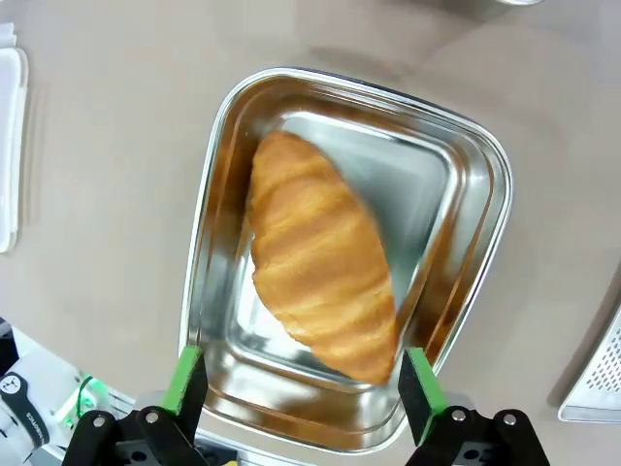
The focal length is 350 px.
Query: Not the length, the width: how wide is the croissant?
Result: 6.6 cm
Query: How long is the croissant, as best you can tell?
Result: 13.2 cm
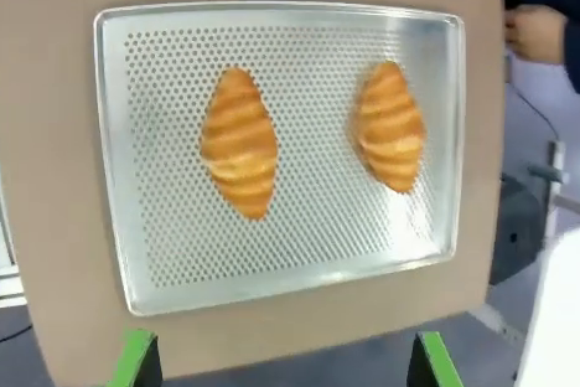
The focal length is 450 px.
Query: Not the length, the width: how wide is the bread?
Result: 7.1 cm
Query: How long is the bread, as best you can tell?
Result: 13.9 cm
